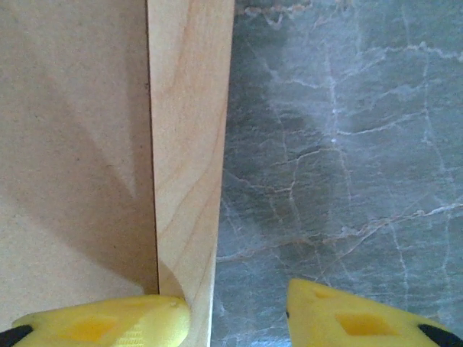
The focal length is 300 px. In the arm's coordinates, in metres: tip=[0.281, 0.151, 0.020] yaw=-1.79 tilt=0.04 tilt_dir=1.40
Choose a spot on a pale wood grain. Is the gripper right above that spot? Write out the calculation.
Pale wood grain: at (190, 32)
Going straight down, the gripper lands at: (223, 276)
Gap right in the image ≈ -0.005 m
Gap up in the image ≈ 0.074 m
Image right, in the arm's axes = (cos(yaw), sin(yaw)) = (cos(-1.79), sin(-1.79)) = (-0.217, -0.976)
Image up, in the arm's axes = (-sin(yaw), cos(yaw)) = (0.976, -0.217)
Move = gap right * image right + gap up * image up = -0.005 * (-0.217, -0.976) + 0.074 * (0.976, -0.217) = (0.073, -0.011) m
New position = tip + move = (0.281, 0.151) + (0.073, -0.011) = (0.354, 0.140) m
Distance to move = sqrt(0.073^2 + (-0.011)^2) = 0.074 m
Lined up (within 0.02 m)? 0.074 >= 0.02, so no
